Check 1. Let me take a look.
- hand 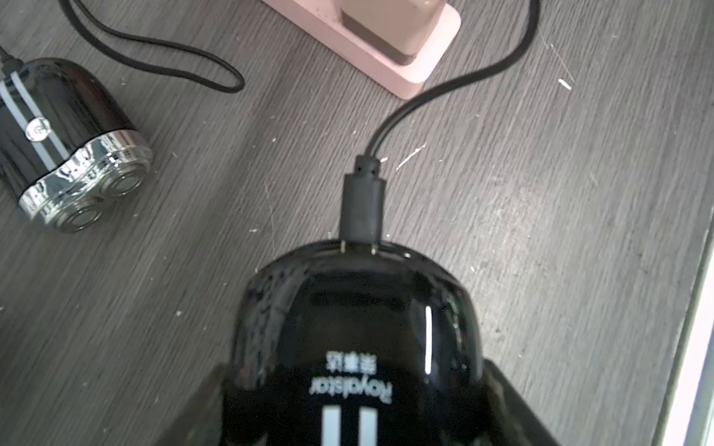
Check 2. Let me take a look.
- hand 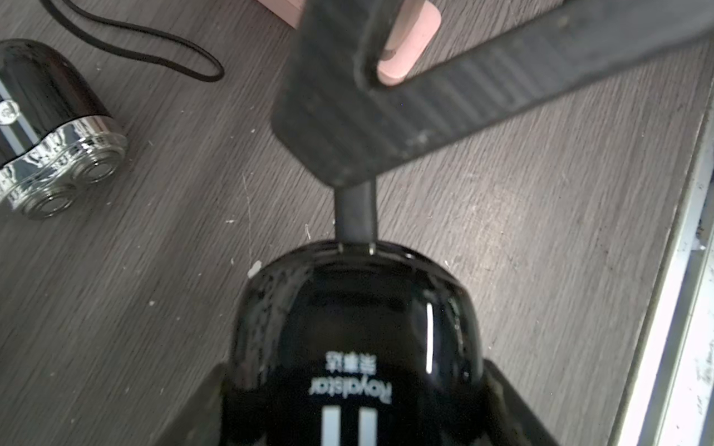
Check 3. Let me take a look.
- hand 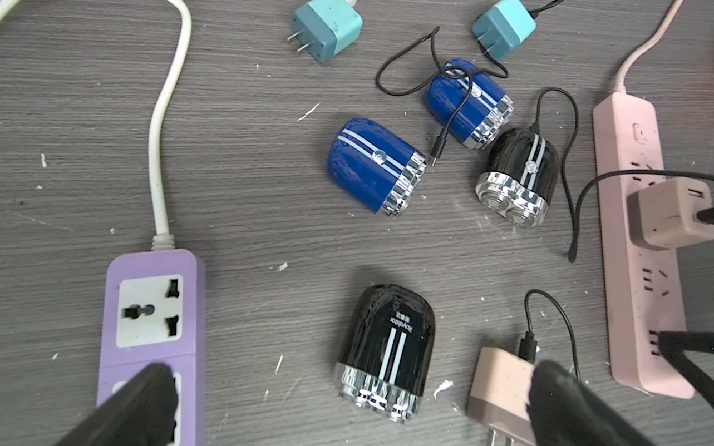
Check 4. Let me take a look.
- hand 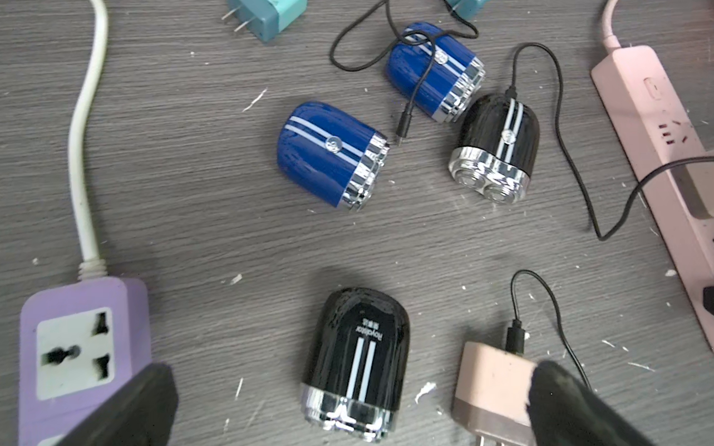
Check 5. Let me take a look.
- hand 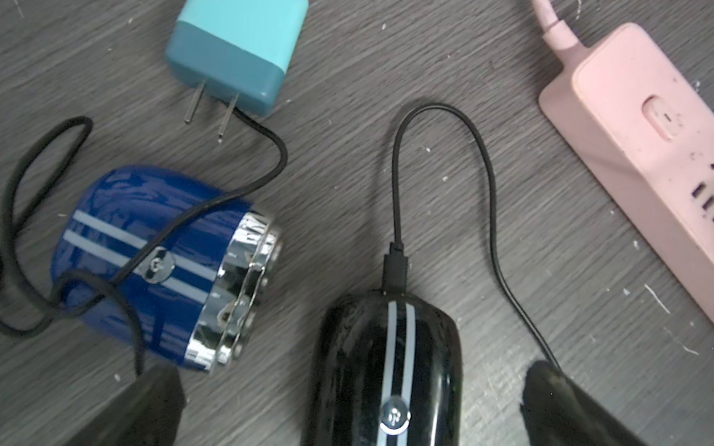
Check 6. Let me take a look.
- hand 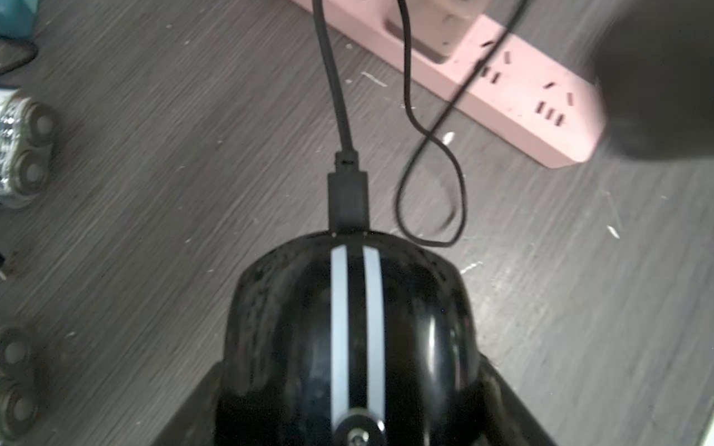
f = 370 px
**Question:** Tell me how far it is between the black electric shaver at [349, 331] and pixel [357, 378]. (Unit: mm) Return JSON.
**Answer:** {"answer_mm": 7}

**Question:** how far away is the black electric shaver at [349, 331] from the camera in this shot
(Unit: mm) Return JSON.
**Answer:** {"answer_mm": 69}

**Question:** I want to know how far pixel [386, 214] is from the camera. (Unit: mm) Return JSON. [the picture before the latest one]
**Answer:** {"answer_mm": 164}

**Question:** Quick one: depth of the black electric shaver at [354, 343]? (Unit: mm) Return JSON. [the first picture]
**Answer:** {"answer_mm": 71}

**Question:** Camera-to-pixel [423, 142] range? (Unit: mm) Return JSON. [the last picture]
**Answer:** {"answer_mm": 223}

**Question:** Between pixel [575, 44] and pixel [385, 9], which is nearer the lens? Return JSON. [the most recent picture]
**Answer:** {"answer": "pixel [385, 9]"}

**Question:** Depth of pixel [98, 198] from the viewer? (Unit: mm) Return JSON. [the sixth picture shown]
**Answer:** {"answer_mm": 196}

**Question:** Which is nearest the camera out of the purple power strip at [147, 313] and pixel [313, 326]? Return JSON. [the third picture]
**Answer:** {"answer": "purple power strip at [147, 313]"}

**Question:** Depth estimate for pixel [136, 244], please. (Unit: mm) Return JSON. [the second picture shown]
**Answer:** {"answer_mm": 180}

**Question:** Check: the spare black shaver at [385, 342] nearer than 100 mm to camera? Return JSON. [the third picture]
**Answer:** {"answer": false}

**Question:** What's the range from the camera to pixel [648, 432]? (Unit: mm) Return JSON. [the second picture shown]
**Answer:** {"answer_mm": 207}

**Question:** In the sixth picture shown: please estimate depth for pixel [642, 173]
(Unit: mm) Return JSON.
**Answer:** {"answer_mm": 246}

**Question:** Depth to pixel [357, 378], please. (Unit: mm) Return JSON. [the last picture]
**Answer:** {"answer_mm": 68}

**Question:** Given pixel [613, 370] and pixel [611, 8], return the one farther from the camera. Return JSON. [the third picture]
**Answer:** {"answer": "pixel [611, 8]"}

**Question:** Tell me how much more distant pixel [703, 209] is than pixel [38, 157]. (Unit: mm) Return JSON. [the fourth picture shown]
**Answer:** {"answer_mm": 57}

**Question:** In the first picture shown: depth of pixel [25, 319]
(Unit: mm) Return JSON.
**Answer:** {"answer_mm": 177}

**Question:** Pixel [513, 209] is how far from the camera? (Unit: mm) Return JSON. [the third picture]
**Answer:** {"answer_mm": 293}

